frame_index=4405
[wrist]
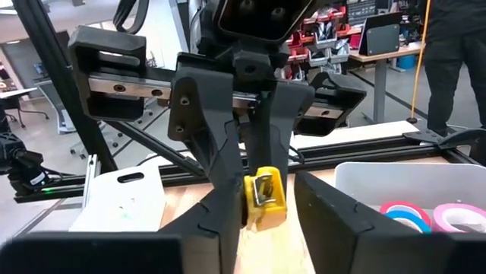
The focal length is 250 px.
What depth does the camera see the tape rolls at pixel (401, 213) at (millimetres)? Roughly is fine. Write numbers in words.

three hundred fourteen millimetres

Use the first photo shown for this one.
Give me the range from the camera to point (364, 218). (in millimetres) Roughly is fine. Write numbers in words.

sixty-four millimetres

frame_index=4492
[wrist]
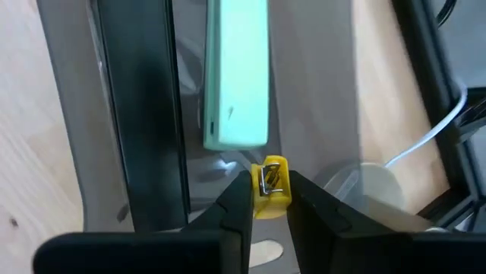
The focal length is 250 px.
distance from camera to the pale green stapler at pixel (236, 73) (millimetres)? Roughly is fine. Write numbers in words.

one hundred thirty-two millimetres

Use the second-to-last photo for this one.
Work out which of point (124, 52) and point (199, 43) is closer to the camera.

point (124, 52)

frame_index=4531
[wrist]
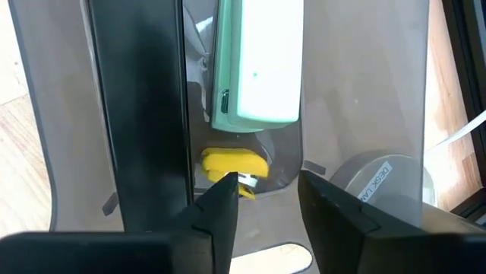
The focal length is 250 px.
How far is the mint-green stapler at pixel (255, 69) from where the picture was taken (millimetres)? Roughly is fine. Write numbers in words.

one hundred millimetres

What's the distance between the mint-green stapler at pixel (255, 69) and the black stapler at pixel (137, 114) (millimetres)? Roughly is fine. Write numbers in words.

forty-nine millimetres

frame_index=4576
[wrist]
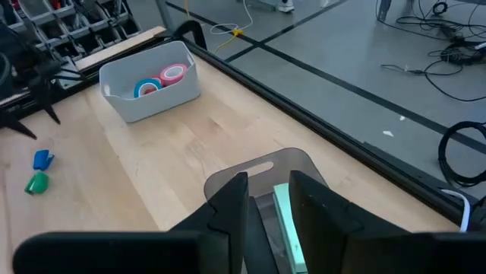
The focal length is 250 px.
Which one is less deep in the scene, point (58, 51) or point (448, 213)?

point (448, 213)

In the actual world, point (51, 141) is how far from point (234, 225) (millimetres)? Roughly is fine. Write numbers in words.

six hundred sixteen millimetres

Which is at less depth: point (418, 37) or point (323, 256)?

point (323, 256)

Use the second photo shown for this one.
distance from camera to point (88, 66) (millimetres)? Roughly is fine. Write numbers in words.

one hundred fifty-nine millimetres

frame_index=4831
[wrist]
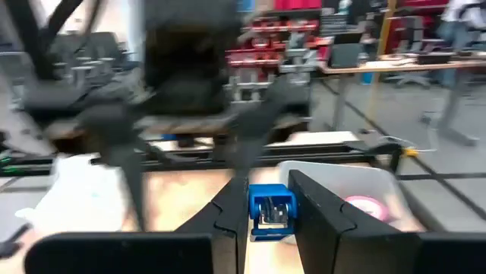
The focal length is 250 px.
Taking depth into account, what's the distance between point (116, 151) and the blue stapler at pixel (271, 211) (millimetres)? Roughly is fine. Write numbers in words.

one hundred three millimetres

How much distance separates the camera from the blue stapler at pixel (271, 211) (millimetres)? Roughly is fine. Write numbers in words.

ninety-one millimetres

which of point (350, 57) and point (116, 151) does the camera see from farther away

point (350, 57)

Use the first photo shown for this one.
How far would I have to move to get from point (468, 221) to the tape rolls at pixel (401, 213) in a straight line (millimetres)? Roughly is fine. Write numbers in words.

sixty-seven millimetres

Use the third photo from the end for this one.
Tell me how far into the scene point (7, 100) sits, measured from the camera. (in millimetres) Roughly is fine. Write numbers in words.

one hundred twenty-four millimetres

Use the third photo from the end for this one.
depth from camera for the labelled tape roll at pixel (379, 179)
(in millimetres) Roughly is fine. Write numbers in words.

one hundred seventy-five millimetres

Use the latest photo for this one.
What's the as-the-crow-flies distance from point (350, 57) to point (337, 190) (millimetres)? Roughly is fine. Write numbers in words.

one thousand eight hundred fifty-nine millimetres

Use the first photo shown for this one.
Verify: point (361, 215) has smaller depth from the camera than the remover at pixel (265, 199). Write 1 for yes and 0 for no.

1

